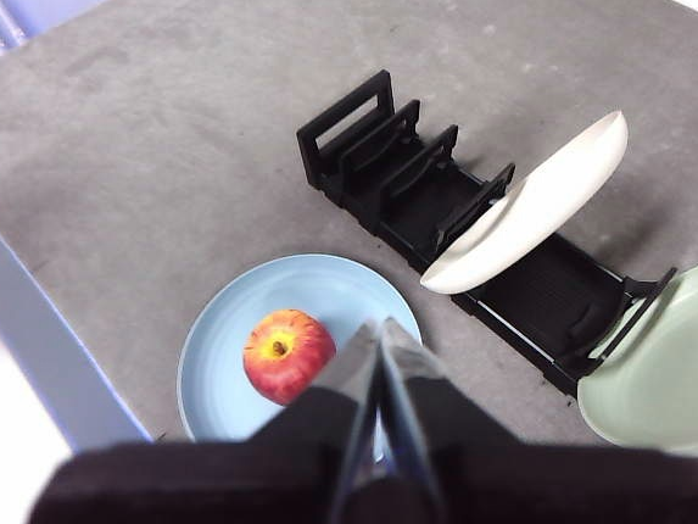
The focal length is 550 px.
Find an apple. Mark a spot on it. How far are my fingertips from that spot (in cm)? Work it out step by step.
Where the fingertips would meet: pixel (379, 335), depth ≈ 13.4 cm
Apple: pixel (290, 346), depth ≈ 41.1 cm
Ahead = object depth − fingertip depth = 41.1 − 13.4 = 27.7 cm
Right of the fingertips ≈ -6.7 cm
Down from the fingertips ≈ 6.2 cm
Straight-line distance = √(ahead² + right² + down²) = √(27.7² + (-6.7)² + 6.2²) = 29.2 cm
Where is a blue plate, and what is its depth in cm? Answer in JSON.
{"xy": [339, 291], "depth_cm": 50.0}
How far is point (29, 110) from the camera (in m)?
0.648
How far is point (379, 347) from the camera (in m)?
0.113
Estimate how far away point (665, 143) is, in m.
0.589
